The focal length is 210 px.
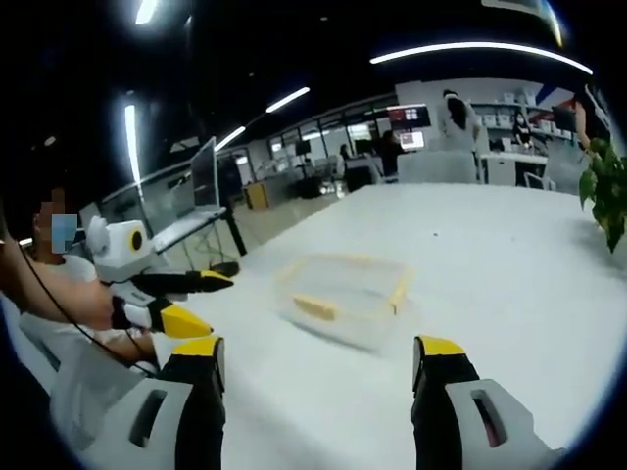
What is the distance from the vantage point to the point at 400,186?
3.256ft

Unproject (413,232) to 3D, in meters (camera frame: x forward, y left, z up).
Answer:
(0.490, -0.249, 0.022)

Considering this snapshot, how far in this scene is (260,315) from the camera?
34.7cm

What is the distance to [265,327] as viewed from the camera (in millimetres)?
315

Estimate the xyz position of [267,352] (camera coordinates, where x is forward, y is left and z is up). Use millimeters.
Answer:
(263, 70, -161)

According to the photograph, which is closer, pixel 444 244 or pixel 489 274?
pixel 489 274

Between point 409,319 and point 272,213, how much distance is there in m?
4.44

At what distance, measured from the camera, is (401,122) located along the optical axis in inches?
102.24

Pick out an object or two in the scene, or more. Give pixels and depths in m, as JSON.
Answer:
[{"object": "container", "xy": [343, 294], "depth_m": 0.351}, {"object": "laptop", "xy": [201, 180], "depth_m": 0.696}]

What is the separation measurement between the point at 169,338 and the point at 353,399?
37.3 cm

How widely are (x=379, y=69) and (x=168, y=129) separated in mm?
4928

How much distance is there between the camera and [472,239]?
14.94 inches

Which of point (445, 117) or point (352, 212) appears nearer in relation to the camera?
point (352, 212)

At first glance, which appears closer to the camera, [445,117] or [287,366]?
[287,366]

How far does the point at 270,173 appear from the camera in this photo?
534.0 cm

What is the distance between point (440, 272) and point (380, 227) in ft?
0.88

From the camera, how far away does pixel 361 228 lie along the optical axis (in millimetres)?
600

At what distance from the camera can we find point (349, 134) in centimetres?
496.1
